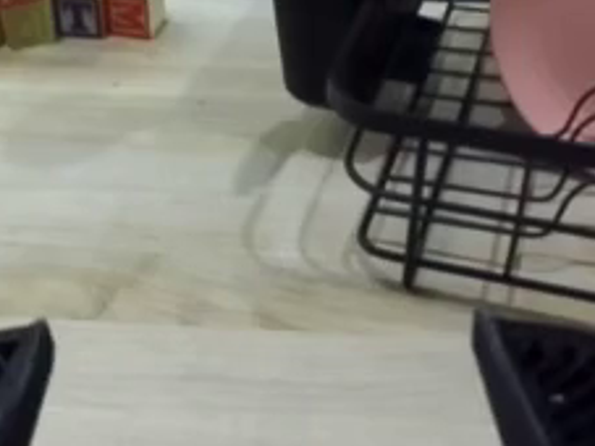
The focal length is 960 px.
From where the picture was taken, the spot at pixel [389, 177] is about 471 mm away.
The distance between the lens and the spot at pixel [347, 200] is 474 mm.
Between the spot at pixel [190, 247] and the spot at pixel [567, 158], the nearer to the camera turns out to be the spot at pixel [567, 158].
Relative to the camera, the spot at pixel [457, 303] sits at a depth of 419 mm.
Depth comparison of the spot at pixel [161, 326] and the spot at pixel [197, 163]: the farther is the spot at pixel [197, 163].
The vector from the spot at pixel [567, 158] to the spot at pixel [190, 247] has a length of 179 mm.
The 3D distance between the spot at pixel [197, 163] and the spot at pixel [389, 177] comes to 99 mm.
